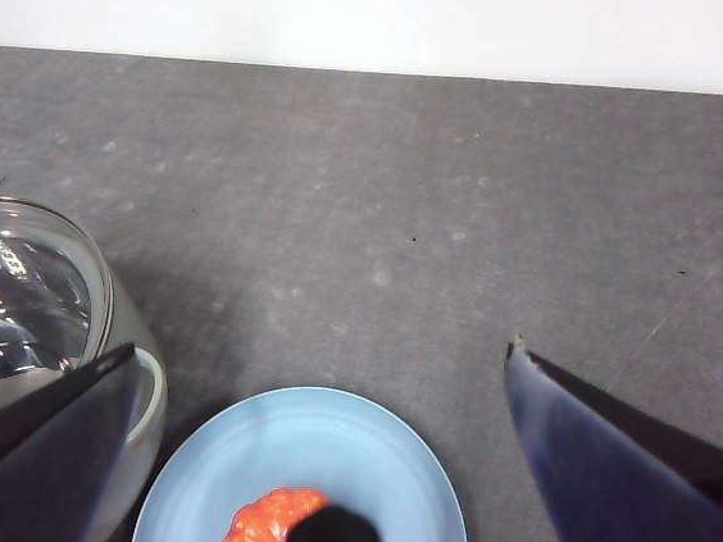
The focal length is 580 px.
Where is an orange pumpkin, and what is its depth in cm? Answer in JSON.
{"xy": [263, 523], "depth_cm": 32.1}
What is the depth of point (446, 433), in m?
0.409
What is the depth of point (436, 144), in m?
0.632
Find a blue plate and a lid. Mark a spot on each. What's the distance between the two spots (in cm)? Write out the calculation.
Blue plate: at (326, 440), depth: about 40.6 cm
Lid: at (7, 299), depth: about 42.8 cm
Difference across the image: about 25.4 cm
Depth difference = 42.8 - 40.6 = 2.2 cm
Total distance = sqrt(difference across the image^2 + depth difference^2) = sqrt(25.4^2 + 2.2^2) = 25.5 cm
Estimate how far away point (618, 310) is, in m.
0.467
